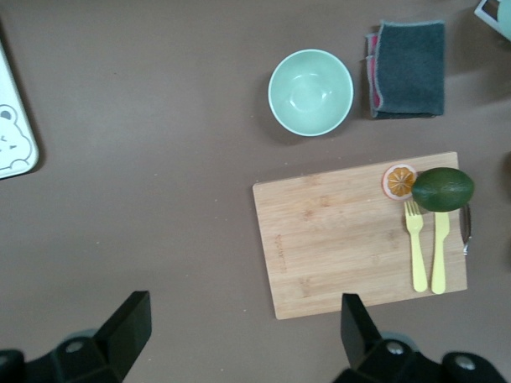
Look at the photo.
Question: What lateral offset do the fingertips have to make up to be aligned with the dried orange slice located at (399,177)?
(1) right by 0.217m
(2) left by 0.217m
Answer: 1

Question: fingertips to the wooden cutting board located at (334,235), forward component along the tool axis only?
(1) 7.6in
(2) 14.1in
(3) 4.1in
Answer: 2

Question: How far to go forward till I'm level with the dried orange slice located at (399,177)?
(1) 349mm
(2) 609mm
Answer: 1

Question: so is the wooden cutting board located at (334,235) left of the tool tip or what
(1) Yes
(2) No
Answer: 2

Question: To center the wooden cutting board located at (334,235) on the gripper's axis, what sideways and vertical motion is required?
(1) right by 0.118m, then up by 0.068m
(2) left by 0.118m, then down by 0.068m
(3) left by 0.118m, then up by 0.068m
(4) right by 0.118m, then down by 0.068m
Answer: 4

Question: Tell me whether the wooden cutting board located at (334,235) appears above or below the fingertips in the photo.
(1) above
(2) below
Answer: 1

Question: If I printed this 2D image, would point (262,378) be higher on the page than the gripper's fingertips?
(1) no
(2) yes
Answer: 1

